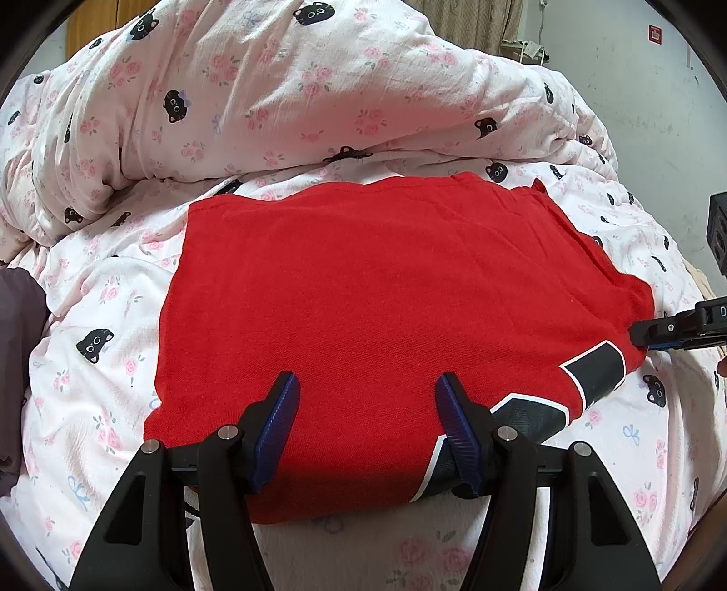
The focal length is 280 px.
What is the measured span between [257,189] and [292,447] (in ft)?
0.67

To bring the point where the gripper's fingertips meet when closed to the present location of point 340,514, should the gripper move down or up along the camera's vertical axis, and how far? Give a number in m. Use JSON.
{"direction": "down", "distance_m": 0.041}

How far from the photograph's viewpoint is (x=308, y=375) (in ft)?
0.38

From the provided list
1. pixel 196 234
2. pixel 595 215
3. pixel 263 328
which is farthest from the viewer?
pixel 595 215

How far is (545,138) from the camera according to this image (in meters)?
0.27

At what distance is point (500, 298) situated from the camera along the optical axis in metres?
0.14

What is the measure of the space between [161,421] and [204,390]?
26mm

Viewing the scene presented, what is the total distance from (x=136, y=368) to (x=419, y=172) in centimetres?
27.6

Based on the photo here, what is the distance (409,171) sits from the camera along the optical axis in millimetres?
242

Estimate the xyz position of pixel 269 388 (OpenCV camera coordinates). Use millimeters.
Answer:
(-39, 34, 108)

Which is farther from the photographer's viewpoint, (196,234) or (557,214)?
(557,214)

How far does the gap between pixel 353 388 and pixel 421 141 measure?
220 millimetres

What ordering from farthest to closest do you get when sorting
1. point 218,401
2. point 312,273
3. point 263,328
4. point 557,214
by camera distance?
1. point 557,214
2. point 312,273
3. point 263,328
4. point 218,401

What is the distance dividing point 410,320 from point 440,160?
0.20 metres

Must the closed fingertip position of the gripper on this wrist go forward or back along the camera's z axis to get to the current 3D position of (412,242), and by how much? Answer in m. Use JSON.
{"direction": "forward", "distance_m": 0.036}

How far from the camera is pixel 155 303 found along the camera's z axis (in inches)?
5.34

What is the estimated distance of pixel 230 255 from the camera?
6.27 inches

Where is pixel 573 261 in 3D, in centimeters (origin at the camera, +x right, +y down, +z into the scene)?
(16.8, -3.6, 17.5)

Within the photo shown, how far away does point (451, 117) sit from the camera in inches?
7.59

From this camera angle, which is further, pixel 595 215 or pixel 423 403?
pixel 595 215

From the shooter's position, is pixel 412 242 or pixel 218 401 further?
pixel 412 242

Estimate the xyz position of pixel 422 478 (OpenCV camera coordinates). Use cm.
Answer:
(2.2, 6.4, 8.8)

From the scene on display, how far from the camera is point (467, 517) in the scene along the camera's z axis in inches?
3.02

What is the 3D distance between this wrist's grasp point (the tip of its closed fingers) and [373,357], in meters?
0.02

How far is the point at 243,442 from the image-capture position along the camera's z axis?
0.07 meters

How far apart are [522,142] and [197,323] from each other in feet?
1.19

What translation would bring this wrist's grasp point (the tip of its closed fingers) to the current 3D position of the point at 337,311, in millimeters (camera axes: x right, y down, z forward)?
(-13, -32, 4)
